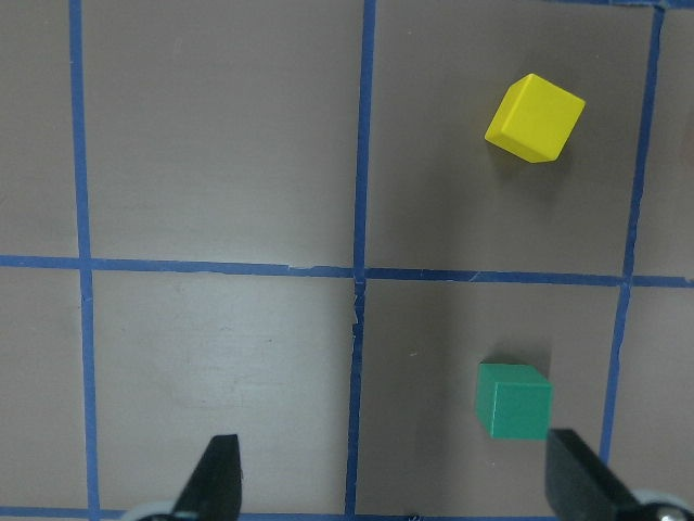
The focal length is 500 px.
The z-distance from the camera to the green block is 41.6 cm.
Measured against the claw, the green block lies right.
